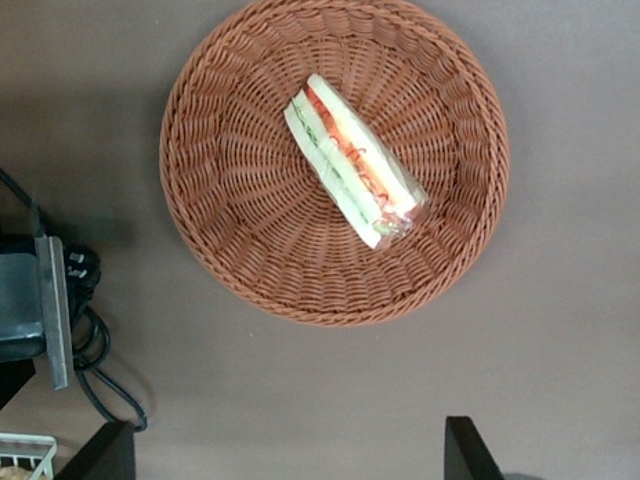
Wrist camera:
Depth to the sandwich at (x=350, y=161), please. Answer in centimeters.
40
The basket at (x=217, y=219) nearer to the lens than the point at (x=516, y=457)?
Yes.
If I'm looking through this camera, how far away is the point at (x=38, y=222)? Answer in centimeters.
53
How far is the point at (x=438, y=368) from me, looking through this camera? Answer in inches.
23
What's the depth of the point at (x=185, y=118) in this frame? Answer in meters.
0.45
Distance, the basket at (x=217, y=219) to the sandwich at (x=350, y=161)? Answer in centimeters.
16
